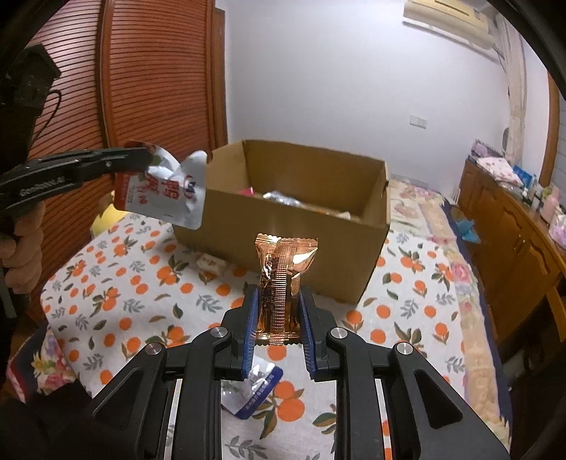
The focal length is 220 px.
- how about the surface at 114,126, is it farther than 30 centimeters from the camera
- Yes
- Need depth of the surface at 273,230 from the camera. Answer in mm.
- 236 millimeters
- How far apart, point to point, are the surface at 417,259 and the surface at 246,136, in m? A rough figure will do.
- 2.28 meters
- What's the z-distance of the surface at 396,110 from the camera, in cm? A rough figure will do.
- 151 centimeters
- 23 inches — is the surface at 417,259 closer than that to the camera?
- Yes
